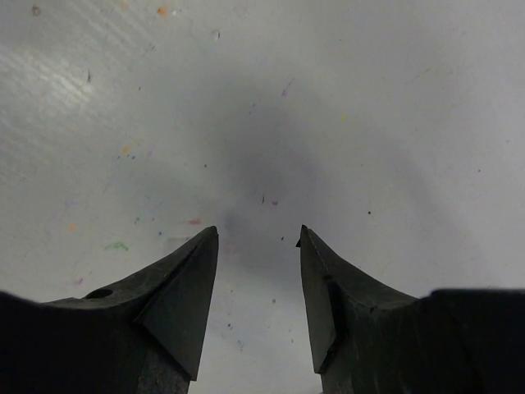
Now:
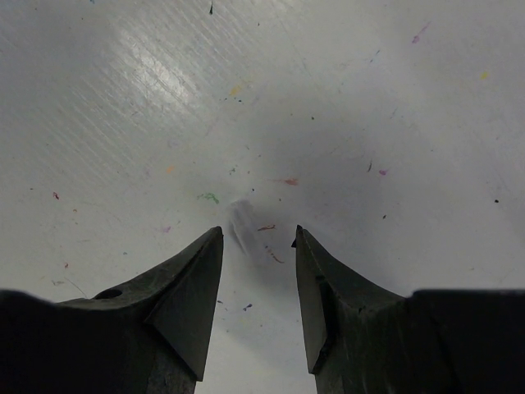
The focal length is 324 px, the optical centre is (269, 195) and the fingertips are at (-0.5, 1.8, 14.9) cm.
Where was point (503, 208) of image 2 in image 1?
[375, 217]
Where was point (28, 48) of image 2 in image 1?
out of view
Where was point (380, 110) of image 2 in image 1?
[264, 152]
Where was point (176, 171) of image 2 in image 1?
[79, 228]
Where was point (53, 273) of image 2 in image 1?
out of view
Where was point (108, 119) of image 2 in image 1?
out of view
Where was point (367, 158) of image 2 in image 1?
[259, 193]
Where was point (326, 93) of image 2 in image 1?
[214, 144]
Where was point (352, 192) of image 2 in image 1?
[251, 222]
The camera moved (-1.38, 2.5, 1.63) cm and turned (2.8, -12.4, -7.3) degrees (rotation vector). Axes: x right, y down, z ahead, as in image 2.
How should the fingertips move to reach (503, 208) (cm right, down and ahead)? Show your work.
Same point in image 1: (375, 217)
Lens distortion: small
Without the rotation = (375, 217) rotated by (-2.8, 12.4, 7.3) degrees = (455, 256)
Parallax in x = 455 - 503 = -48 px
Pixels from centre = 455 - 269 = 186 px
Depth = (focal length * move right - pixels from centre * move ahead) / parallax = (324 * (-1.38) - 186 * 1.63) / (-48) = (-447.12 - 303.18) / (-48) = -750.3 / (-48) = 15.6 cm
Right of the camera = (x - centre x) * depth / focal length = (503 - 269) * 15.6 / 324 = 11.3 cm
Down from the camera = (y - centre y) * depth / focal length = (208 - 195) * 15.6 / 324 = 0.6 cm
Offset = (right, down, depth) - fingertips = (11.3, 0.6, 15.6) - (-0.5, 1.8, 14.9) = (11.8, -1.2, 0.7) cm
Between the fingers? no
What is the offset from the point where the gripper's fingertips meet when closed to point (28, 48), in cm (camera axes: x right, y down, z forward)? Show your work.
Same point in image 1: out of view, so can't triangulate
Estimated depth ~ 13.4 cm
Right of the camera = (x - centre x) * depth / focal length = (28 - 269) * 13.4 / 324 = -10.0 cm
Down from the camera = (y - centre y) * depth / focal length = (48 - 195) * 13.4 / 324 = -6.1 cm
Offset = (right, down, depth) - fingertips = (-10.0, -6.1, 13.4) - (-0.5, 1.8, 14.9) = (-9.5, -7.9, -1.5) cm
Between the fingers? no
